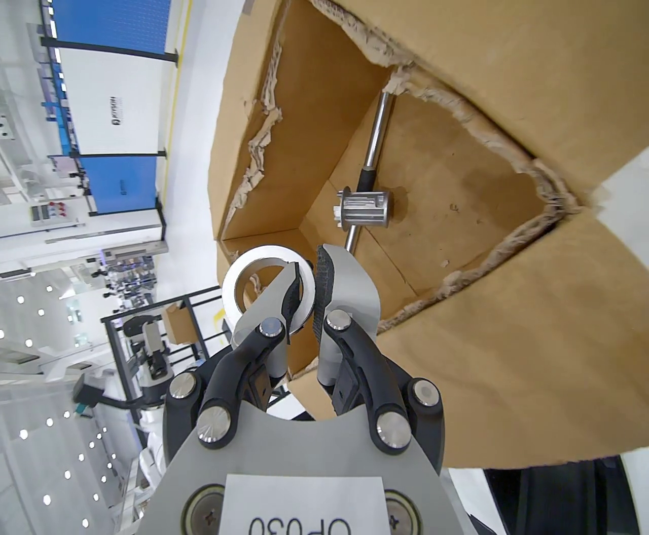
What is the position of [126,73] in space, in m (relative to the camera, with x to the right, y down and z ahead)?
(-1.894, -1.856, 2.293)

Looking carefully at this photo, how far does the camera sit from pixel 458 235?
254 mm

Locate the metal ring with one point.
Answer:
(266, 254)

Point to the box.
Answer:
(507, 329)

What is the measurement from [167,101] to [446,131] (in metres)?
3.573

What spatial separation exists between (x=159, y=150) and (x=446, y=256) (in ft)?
13.453

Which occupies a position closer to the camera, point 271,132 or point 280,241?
point 271,132

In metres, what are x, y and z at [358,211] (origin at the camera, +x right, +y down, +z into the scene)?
(0.054, -0.054, 0.294)

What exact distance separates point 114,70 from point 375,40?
335.8 centimetres

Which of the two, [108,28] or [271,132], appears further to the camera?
[108,28]

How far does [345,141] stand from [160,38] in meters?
3.065

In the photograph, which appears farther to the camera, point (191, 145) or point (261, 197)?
point (191, 145)

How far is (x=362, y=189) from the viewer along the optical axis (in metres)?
0.315

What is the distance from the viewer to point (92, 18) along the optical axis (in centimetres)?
175.4

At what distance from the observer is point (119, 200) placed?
3.800 meters

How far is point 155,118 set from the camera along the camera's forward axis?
9.513 ft

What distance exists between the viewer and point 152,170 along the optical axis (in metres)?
3.587

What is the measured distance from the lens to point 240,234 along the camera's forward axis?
38.2cm

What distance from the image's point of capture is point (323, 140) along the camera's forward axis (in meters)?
0.305
